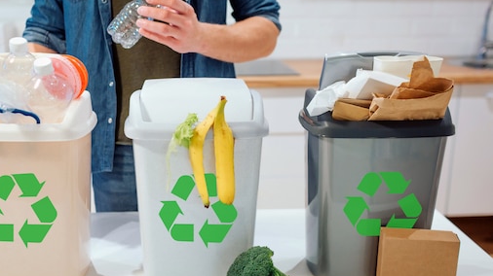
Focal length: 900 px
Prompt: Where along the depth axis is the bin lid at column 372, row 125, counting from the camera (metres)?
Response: 1.42 meters, roughly.

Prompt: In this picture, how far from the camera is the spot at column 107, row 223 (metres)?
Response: I'd say 1.72 meters.

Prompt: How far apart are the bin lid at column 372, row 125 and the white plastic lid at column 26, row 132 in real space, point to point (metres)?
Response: It's about 0.54 meters.

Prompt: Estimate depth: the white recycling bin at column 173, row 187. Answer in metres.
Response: I'd say 1.43 meters.

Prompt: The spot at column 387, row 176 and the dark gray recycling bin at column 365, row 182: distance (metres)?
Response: Approximately 0.04 meters.

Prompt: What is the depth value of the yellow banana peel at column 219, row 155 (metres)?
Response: Depth: 1.40 meters.

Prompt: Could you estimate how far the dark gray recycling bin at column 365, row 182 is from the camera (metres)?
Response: 1.44 meters from the camera.

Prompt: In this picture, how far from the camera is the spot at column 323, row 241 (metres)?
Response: The spot at column 323, row 241 sits about 1.49 meters away.

